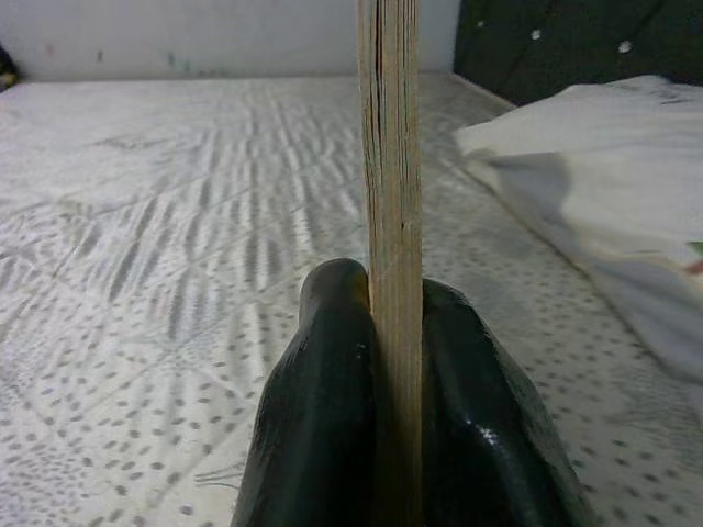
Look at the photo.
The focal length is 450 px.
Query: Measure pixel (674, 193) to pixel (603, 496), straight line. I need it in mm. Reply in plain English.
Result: The real-world distance between pixel (674, 193) and pixel (603, 496) is approximately 274 mm.
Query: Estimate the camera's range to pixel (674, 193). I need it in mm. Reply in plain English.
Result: Pixel (674, 193) is at a depth of 400 mm.
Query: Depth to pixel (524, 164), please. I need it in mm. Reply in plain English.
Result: The depth of pixel (524, 164) is 564 mm.
